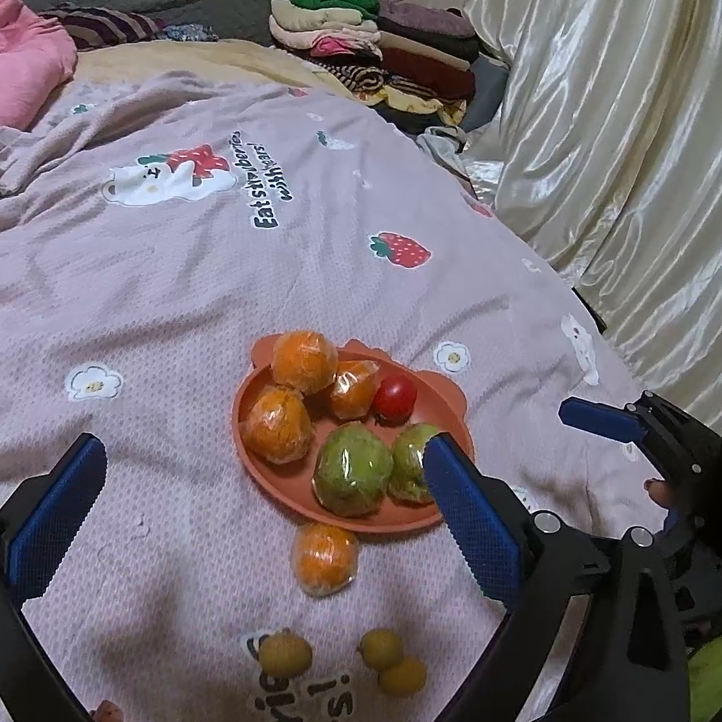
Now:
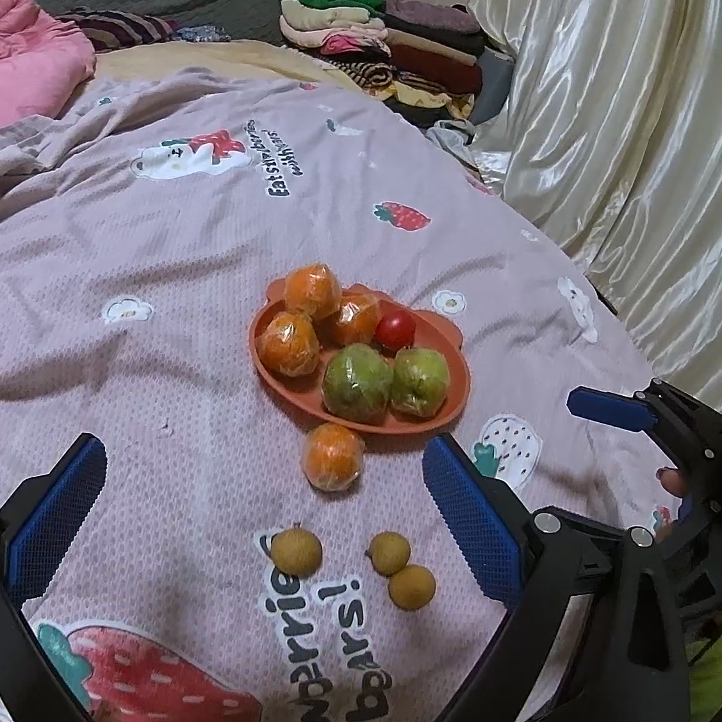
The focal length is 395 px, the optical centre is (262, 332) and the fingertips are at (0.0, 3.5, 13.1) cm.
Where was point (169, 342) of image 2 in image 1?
[141, 426]
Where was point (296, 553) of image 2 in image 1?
[285, 654]
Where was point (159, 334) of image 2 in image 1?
[130, 416]
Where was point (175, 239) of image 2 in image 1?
[148, 288]
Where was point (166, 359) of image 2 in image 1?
[139, 447]
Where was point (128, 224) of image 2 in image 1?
[95, 267]
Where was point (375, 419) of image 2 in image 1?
[371, 513]
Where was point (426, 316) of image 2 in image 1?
[428, 379]
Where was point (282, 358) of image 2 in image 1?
[270, 446]
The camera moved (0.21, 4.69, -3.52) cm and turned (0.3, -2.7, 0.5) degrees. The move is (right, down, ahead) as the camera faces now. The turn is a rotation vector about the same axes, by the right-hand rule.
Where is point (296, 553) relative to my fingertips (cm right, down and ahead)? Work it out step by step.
Same point in image 1: (285, 654)
Lens distortion: too large to triangulate
Estimated depth ≈ 17.0 cm
Right of the camera ≈ 1.7 cm
Down from the camera ≈ 10.8 cm
Offset = (right, down, depth) - fingertips = (1.7, 10.8, 17.0) - (0.0, 3.5, 13.1) = (1.7, 7.3, 3.9) cm
Between the fingers? no
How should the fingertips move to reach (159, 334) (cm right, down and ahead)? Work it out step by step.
Same point in image 1: (130, 416)
Lens distortion: small
Corrected for the turn = (130, 416) rotated by (-0.3, 2.7, -0.5) degrees = (151, 418)
Shift in y = 418 - 334 = 84 px
Pixels from centre = 418 - 332 = 86 px
Depth = (focal length × move down - pixels from centre × move ahead) / shift = (395 × 4.69 - 86 × (-3.52)) / 84 = (1852.55 - (-302.72)) / 84 = 2155.27 / 84 = 25.7 cm
Right of the camera = (x - centre x) × depth / focal length = (159 - 262) × 25.7 / 395 = -6.7 cm
Down from the camera = (y - centre y) × depth / focal length = (334 - 332) × 25.7 / 395 = 0.1 cm
Offset = (right, down, depth) - fingertips = (-6.7, 0.1, 25.7) - (0.0, 3.5, 13.1) = (-6.7, -3.4, 12.6) cm
Between the fingers? no
